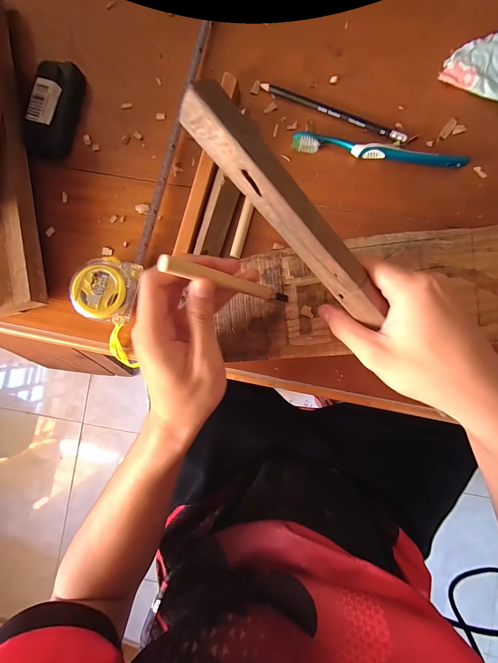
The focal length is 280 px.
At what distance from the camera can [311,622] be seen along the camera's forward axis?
0.23m

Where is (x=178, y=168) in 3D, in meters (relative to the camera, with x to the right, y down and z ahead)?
(-0.082, -0.190, 0.330)

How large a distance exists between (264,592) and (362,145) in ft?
1.48

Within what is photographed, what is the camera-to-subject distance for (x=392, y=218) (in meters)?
0.31

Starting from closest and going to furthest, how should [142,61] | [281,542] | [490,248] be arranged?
[490,248], [281,542], [142,61]

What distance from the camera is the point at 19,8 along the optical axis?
35.7 cm

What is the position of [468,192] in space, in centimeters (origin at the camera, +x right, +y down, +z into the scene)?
(23.8, -15.1, 30.7)

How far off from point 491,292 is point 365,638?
1.007 feet

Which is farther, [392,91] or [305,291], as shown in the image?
[392,91]

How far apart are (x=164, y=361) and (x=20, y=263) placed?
0.23 metres

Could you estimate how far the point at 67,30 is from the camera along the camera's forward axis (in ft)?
1.15

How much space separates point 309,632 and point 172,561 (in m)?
0.21

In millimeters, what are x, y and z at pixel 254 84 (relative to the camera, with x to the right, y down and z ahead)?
(6, -283, 323)

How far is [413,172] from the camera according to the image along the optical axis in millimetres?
307

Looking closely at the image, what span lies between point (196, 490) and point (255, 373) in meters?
0.20

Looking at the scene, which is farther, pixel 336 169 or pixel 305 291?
pixel 336 169

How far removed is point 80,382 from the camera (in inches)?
40.37

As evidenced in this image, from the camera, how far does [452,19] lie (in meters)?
0.30

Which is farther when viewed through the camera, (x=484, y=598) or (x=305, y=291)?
(x=484, y=598)

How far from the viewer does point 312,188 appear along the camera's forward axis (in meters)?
0.32

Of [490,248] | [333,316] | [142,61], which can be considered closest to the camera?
[333,316]

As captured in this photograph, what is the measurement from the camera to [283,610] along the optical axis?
242mm

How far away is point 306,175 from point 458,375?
0.26 metres
